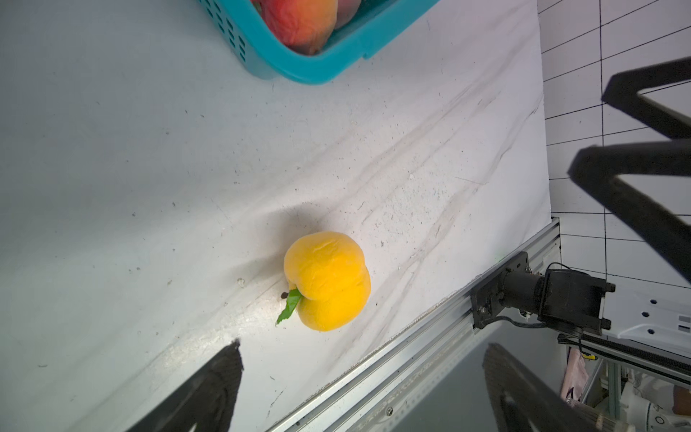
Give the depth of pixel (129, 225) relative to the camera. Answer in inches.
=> 6.8 inches, roughly.
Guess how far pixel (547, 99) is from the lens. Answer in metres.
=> Around 0.571 metres.
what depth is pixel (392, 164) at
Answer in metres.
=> Approximately 0.307 metres.
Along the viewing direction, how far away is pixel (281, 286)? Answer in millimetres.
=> Roughly 235 millimetres from the viewpoint.
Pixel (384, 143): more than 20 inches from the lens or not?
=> nope
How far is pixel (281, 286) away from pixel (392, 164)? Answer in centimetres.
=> Roughly 18.7 centimetres.
